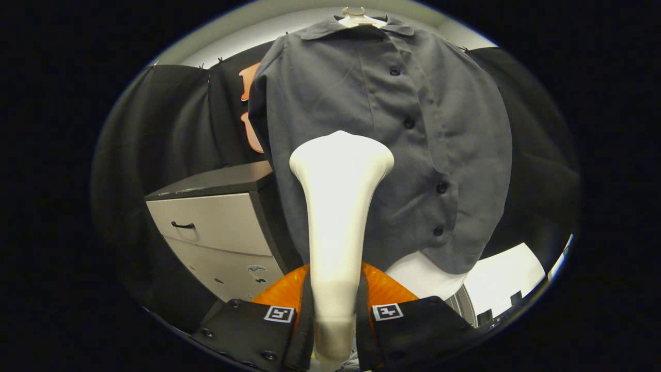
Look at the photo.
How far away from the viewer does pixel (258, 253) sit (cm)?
30.5
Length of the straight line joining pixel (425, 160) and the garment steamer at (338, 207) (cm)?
15.1
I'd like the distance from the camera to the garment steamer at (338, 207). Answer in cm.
12.4
